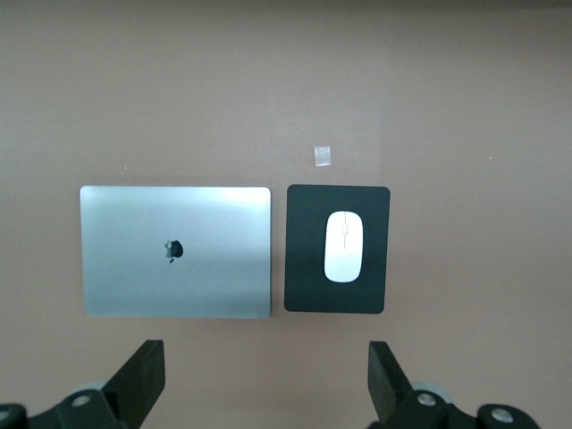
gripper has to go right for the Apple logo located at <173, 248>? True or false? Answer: false
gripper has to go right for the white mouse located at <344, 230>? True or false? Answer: true
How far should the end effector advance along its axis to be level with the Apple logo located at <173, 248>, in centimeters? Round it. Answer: 39 centimeters
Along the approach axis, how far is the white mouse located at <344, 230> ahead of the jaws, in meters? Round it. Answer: 0.39 meters
